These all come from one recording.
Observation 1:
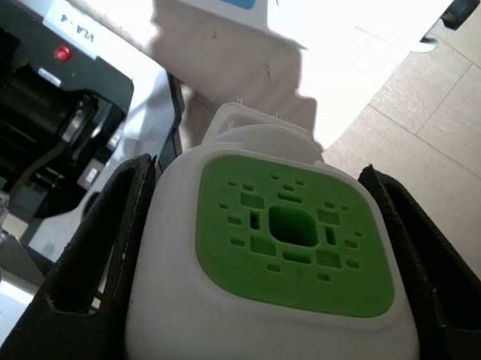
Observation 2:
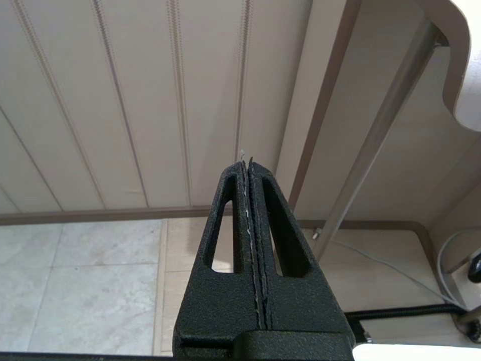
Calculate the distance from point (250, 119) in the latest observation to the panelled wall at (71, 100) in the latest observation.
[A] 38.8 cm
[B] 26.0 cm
[A] 38.8 cm
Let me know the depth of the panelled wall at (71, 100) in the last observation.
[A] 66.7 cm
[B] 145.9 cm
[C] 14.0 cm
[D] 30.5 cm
[A] 66.7 cm
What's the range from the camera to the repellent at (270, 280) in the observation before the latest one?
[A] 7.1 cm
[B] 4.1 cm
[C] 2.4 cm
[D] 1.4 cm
[A] 7.1 cm
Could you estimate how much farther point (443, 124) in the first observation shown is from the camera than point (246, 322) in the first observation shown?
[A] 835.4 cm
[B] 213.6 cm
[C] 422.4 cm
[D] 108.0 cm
[D] 108.0 cm
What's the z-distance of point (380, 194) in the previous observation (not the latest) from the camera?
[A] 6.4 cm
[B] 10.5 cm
[B] 10.5 cm
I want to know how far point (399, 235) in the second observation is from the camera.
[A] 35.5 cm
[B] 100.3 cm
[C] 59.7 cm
[B] 100.3 cm
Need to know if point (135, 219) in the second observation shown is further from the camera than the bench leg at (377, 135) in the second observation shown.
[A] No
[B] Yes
[B] Yes
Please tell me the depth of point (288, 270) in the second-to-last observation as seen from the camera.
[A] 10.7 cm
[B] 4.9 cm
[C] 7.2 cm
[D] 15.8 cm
[C] 7.2 cm
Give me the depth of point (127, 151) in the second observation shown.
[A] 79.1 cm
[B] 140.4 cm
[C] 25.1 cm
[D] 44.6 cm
[A] 79.1 cm
